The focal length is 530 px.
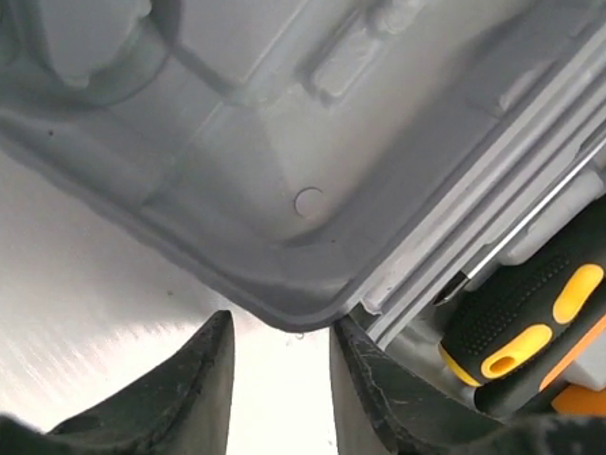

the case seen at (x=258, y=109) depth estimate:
5.1 inches.
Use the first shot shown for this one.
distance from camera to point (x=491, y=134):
5.0 inches.
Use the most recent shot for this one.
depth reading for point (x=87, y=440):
2.5 inches.
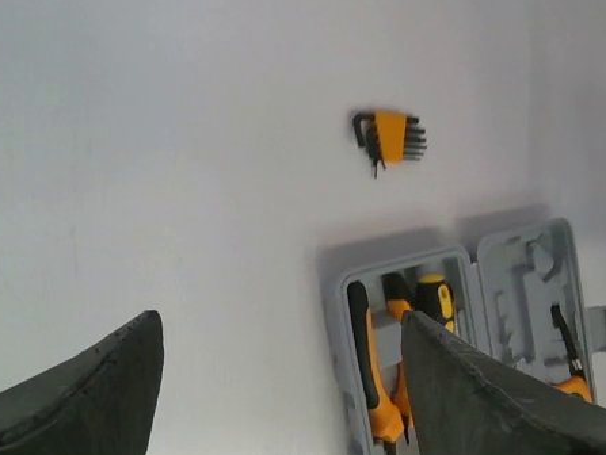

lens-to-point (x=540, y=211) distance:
18.6 inches.
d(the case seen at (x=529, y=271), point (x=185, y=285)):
11.5 inches.
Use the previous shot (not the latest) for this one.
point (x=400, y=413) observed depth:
3.0 inches.
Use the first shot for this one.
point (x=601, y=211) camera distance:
5.7 inches.
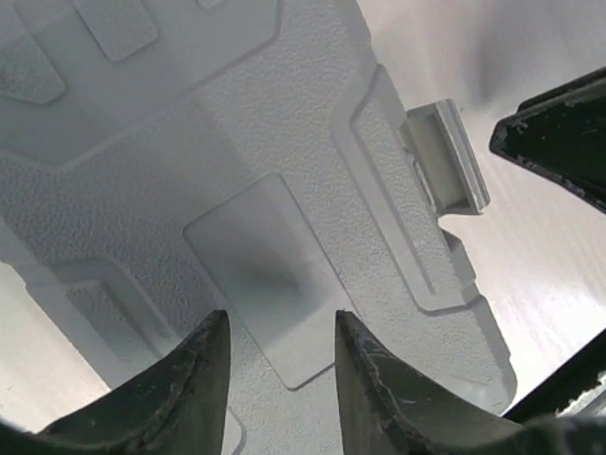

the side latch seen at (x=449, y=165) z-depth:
6.9 inches.
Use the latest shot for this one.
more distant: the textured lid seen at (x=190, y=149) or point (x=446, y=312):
Point (x=446, y=312).
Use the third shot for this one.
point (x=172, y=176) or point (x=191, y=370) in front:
Point (x=191, y=370).
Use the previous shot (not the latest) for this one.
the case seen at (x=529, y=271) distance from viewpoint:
17.4 inches.
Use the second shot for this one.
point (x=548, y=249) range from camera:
18.0 inches.
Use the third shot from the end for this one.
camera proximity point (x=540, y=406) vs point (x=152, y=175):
Point (x=152, y=175).
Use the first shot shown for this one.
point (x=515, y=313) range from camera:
5.8 inches.
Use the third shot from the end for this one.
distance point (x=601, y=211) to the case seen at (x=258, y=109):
3.8 inches.
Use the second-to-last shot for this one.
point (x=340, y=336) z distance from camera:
12.9 inches.
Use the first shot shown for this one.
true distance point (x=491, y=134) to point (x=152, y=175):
3.2 inches.
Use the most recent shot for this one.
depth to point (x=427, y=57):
7.9 inches.
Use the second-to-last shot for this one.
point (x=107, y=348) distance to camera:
4.4 inches.
